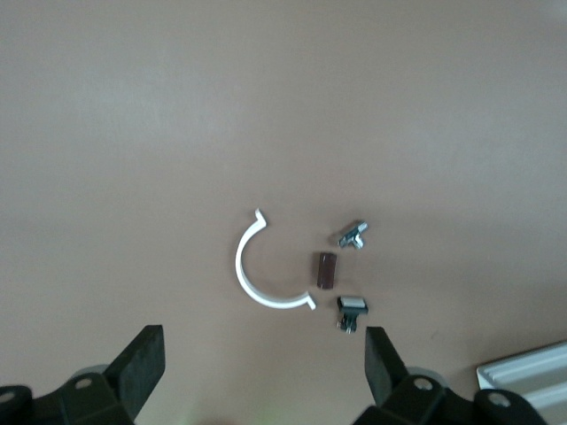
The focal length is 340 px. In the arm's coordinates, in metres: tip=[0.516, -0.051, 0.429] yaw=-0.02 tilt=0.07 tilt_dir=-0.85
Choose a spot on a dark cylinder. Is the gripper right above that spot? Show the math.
Dark cylinder: pixel (328, 258)
Going straight down, the gripper lands at: (268, 217)
Gap right in the image ≈ 0.100 m
Gap up in the image ≈ -0.071 m
Image right, in the arm's axes = (cos(yaw), sin(yaw)) = (cos(-0.02), sin(-0.02)) = (1.000, -0.020)
Image up, in the arm's axes = (-sin(yaw), cos(yaw)) = (0.020, 1.000)
Move = gap right * image right + gap up * image up = 0.100 * (1.000, -0.020) + (-0.071) * (0.020, 1.000) = (0.099, -0.073) m
Goal = tip + move = (0.516, -0.051) + (0.099, -0.073) = (0.615, -0.124) m
Distance to move = sqrt(0.099^2 + (-0.073)^2) = 0.123 m
Lined up (within 0.02 m)? 0.123 >= 0.02, so no
